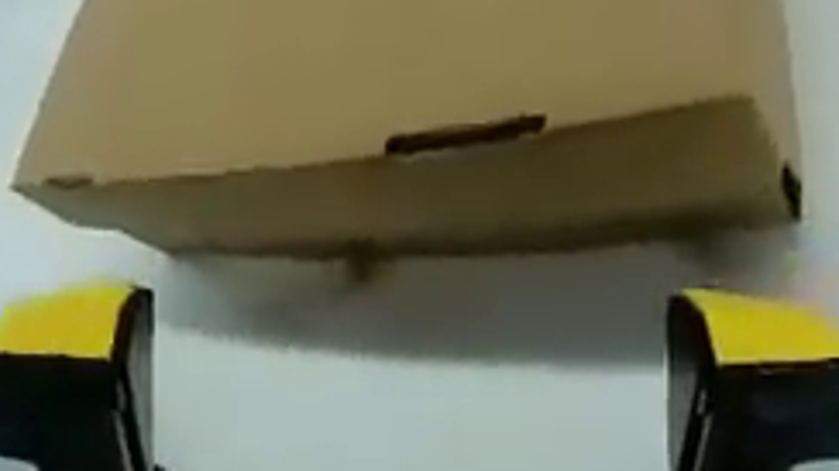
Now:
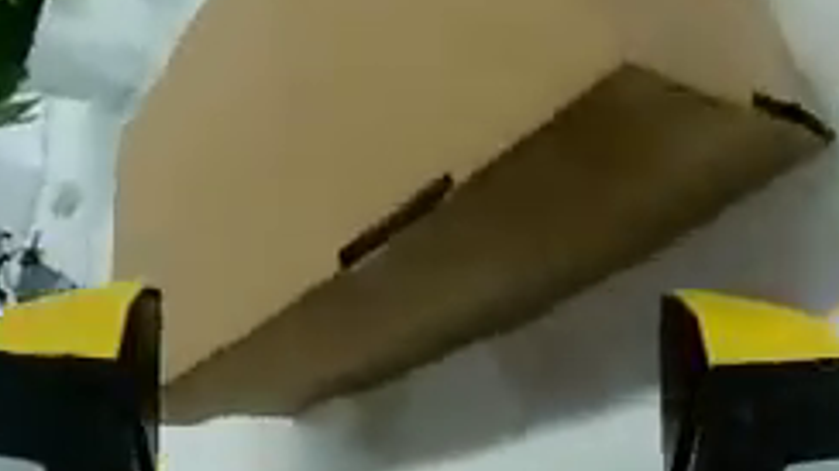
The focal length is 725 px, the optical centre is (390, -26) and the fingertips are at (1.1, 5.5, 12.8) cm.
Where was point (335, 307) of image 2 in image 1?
[313, 181]
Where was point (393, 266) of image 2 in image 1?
[424, 171]
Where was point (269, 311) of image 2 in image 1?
[265, 163]
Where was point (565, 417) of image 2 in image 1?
[450, 360]
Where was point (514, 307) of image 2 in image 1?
[438, 244]
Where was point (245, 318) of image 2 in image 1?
[230, 159]
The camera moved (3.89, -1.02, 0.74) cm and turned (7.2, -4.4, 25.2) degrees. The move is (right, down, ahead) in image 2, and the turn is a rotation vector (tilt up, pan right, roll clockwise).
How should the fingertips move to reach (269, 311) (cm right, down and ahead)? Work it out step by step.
Same point in image 1: (265, 163)
Lens distortion: large, but it has little effect on this depth
Without the rotation = (265, 163) rotated by (-7.2, 4.4, -25.2) degrees = (431, 285)
Shift in x = 431 - 269 = 162 px
Pixels from centre = 431 - 390 = 41 px
Depth = (focal length * move right - pixels from centre * move ahead) / shift = (725 * 3.89 - 41 * 0.74) / 162 = (2820.25 - 30.34) / 162 = 2789.91 / 162 = 17.2 cm
Right of the camera: about -3.1 cm
Down from the camera: about 8.7 cm
From the fingertips = (right, down, depth) - fingertips = (-3.1, 8.7, 17.2) - (1.1, 5.5, 12.8) = (-4.2, 3.2, 4.4) cm
If I closed now, would that point be between the fingertips? no
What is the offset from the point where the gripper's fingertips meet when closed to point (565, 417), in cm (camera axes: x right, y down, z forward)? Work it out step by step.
Same point in image 1: (450, 360)
Lens distortion: large, but it has little effect on this depth
Without the rotation = (450, 360) rotated by (-7.2, 4.4, -25.2) degrees = (707, 409)
Shift in x = 707 - 565 = 142 px
Pixels from centre = 707 - 390 = 317 px
Depth = (focal length * move right - pixels from centre * move ahead) / shift = (725 * 3.89 - 317 * 0.74) / 142 = (2820.25 - 234.58) / 142 = 2585.67 / 142 = 18.2 cm
Right of the camera: about 5.2 cm
Down from the camera: about 13.2 cm
From the fingertips = (right, down, depth) - fingertips = (5.2, 13.2, 18.2) - (1.1, 5.5, 12.8) = (4.1, 7.7, 5.4) cm
If I closed now, would that point be between the fingertips? no
